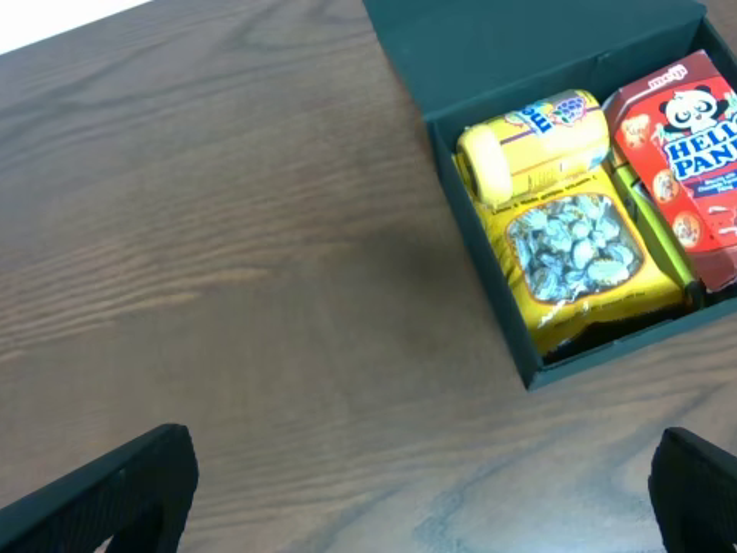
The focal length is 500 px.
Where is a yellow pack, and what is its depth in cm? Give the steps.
Position in the image: (587, 278)
Opposite edges: (553, 189), (608, 320)
Apparent size = √((608 − 553)² + (320 − 189)²) = 142 px
Actual size ≈ 9.8 cm
Distance from the camera = focal length × actual size / apparent size = 500 × 9.8 / 142 = 34.5 cm
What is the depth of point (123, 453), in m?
0.078
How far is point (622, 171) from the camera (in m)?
0.338
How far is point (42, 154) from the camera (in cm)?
48.1
